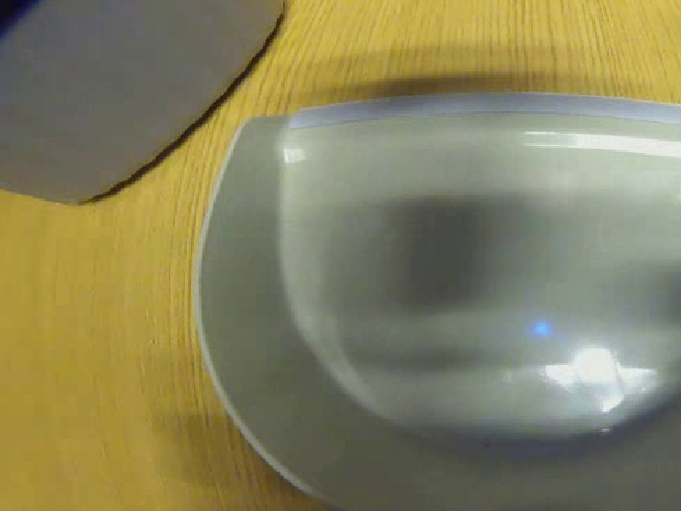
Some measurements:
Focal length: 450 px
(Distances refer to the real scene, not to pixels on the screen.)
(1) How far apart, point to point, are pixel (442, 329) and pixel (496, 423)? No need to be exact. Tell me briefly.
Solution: Close to 4 centimetres.
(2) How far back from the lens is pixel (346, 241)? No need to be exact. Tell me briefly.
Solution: Around 16 centimetres.
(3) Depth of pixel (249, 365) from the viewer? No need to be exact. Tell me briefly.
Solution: Somewhere near 14 centimetres.
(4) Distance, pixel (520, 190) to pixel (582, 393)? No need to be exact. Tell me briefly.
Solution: They're about 8 centimetres apart.
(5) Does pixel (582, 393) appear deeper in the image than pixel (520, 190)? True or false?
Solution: False
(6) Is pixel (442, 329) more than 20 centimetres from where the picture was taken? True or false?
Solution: False
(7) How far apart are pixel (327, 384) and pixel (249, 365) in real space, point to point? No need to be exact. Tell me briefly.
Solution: It's about 3 centimetres.
